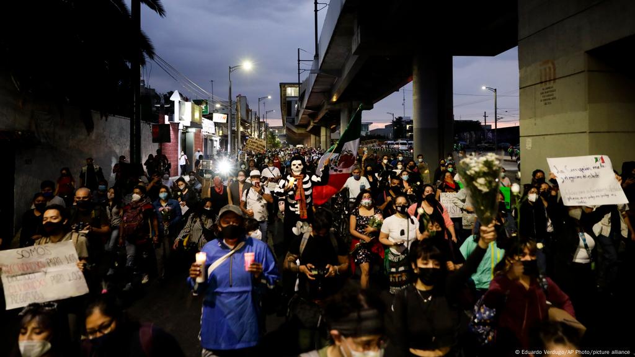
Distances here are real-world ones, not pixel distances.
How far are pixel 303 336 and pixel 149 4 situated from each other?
53.4 ft

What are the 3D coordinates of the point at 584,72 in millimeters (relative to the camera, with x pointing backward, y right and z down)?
(-9445, 5918, -2358)

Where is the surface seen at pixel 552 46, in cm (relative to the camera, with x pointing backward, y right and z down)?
(-1041, 573, -323)

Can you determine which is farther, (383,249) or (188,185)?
(188,185)

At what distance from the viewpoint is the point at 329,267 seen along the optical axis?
14.6ft

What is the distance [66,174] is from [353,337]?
463 inches

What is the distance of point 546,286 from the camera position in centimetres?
343

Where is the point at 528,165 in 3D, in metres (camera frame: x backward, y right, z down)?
(-11.31, 5.61, -0.34)

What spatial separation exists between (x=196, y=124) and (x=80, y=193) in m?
34.2

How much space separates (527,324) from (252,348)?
7.09 feet

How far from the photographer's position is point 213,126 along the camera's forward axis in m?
50.2

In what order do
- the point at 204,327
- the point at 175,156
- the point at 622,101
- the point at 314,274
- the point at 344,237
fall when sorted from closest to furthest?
the point at 204,327
the point at 314,274
the point at 344,237
the point at 622,101
the point at 175,156

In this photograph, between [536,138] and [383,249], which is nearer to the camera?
[383,249]

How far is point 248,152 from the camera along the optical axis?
34094 mm

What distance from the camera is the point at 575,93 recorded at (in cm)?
979

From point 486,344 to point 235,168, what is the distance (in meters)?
16.2

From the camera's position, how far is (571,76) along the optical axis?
32.4 ft

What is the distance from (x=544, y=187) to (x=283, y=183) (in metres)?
5.07

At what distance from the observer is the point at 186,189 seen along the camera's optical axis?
1087 centimetres

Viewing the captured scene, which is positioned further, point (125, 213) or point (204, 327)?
point (125, 213)

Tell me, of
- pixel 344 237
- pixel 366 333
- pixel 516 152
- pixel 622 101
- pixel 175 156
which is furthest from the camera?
pixel 516 152

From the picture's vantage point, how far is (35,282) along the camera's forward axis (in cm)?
403

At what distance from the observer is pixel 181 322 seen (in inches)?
227
